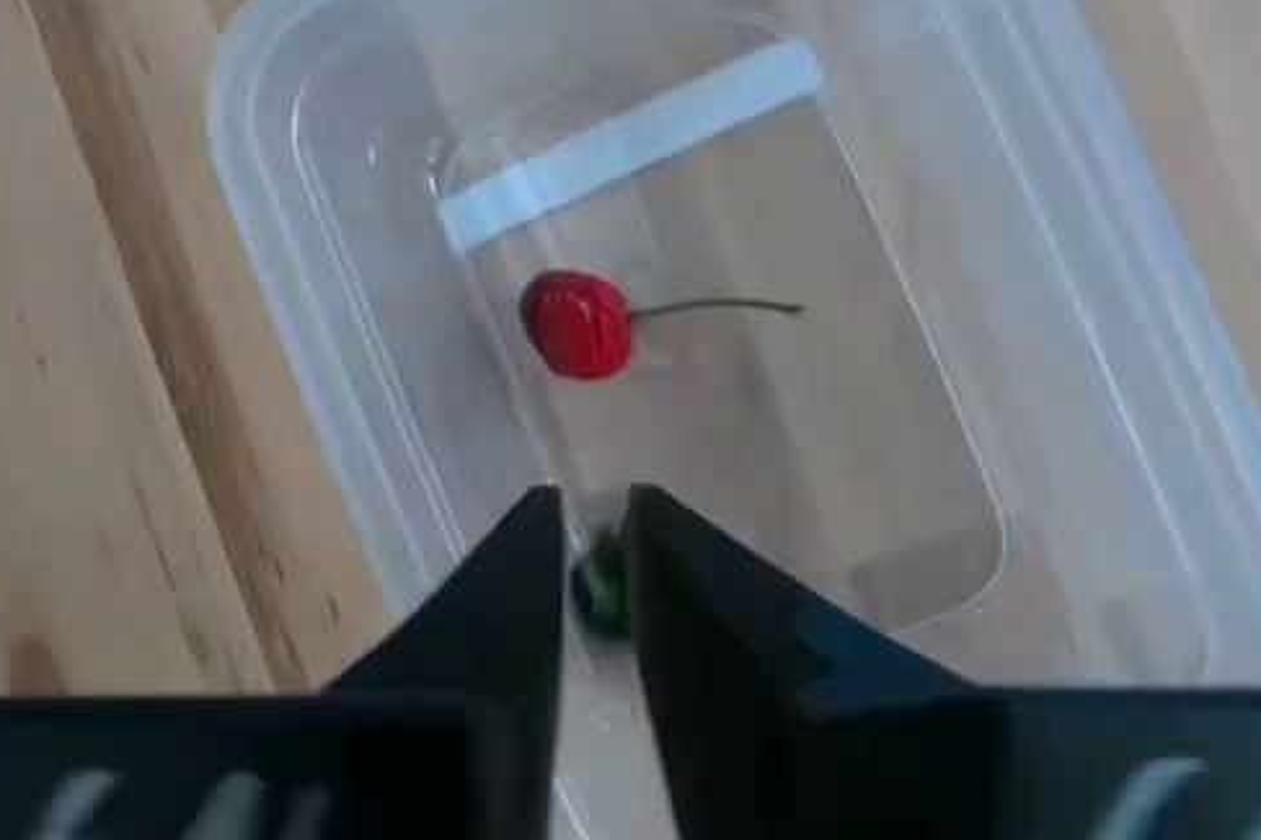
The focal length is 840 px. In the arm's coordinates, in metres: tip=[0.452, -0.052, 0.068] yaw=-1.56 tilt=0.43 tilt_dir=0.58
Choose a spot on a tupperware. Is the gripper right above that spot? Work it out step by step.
Tupperware: pixel (1127, 469)
Where the gripper would land: (652, 463)
Error right in the image ~ 0.091 m
Error up in the image ~ 0.001 m
Image right, in the arm's axes = (cos(yaw), sin(yaw)) = (cos(-1.56), sin(-1.56)) = (0.011, -1.000)
Image up, in the arm's axes = (-sin(yaw), cos(yaw)) = (1.000, 0.011)
Move = error right * image right + error up * image up = 0.091 * (0.011, -1.000) + 0.001 * (1.000, 0.011) = (0.002, -0.091) m
Target = tip + move = (0.452, -0.052) + (0.002, -0.091) = (0.454, -0.143) m
Length of the move = sqrt(0.002**2 + (-0.091)**2) = 0.091 m
Lined up (within 0.02 m)? 0.091 >= 0.02, so no
